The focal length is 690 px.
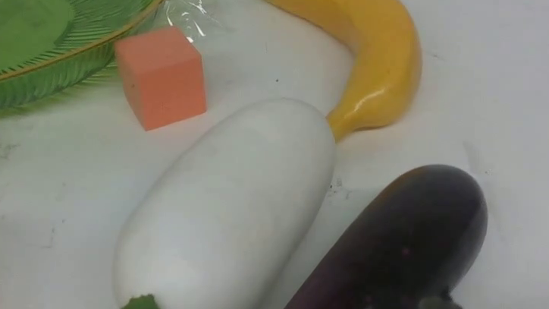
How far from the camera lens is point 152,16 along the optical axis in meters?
0.381

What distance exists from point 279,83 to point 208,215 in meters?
0.160

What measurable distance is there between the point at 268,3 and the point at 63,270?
8.99 inches

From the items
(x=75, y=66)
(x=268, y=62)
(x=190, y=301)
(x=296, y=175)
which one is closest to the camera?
(x=190, y=301)

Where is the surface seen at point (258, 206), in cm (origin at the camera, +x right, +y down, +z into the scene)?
(-0.6, 1.8, 24.5)

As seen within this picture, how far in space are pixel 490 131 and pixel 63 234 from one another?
20.8 centimetres

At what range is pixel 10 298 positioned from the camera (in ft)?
0.894

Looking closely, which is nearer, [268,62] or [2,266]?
[2,266]

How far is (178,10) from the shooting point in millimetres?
436

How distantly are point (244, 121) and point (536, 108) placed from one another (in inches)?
6.47

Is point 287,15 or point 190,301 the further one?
point 287,15

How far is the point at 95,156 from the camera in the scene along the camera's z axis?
0.336 metres

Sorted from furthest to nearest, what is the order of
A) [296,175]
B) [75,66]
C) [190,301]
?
[75,66], [296,175], [190,301]

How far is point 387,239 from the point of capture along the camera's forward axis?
0.793ft

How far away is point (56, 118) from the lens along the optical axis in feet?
1.175

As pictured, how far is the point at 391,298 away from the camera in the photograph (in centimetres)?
22.7

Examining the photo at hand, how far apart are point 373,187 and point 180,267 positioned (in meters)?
0.125

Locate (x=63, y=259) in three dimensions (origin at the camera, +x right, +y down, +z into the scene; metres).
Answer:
(-0.090, 0.044, 0.287)

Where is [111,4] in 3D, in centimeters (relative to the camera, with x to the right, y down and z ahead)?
(-10.2, -9.4, 43.2)

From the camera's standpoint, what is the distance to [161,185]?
0.816 feet

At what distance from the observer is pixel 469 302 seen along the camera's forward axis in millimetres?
269

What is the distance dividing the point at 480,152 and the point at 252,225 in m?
0.142

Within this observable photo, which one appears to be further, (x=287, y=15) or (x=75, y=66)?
(x=287, y=15)
